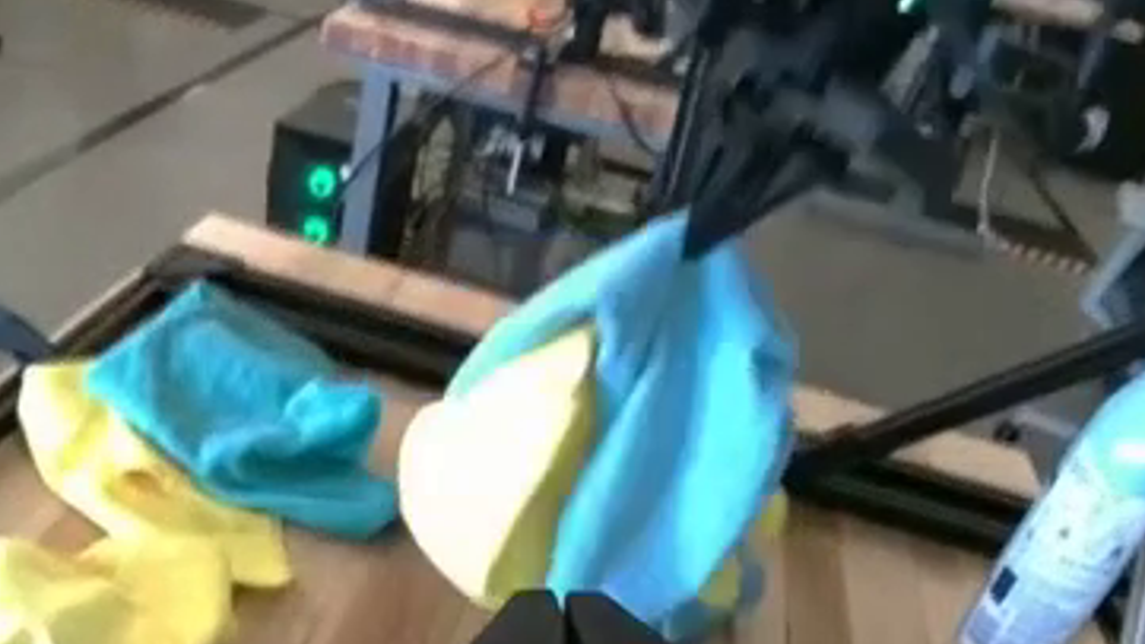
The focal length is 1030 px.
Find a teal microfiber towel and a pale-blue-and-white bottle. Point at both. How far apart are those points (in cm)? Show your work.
Teal microfiber towel: at (210, 379), depth ≈ 63.9 cm
Pale-blue-and-white bottle: at (1137, 455), depth ≈ 54.6 cm
Gap across the image ≈ 52.1 cm
Depth gap = 63.9 − 54.6 = 9.3 cm
Total distance = √(gap across the image² + depth gap²) = √(52.1² + 9.3²) = 52.9 cm
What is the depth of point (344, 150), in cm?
220.1
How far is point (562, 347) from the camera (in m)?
0.442
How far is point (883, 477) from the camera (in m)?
0.784
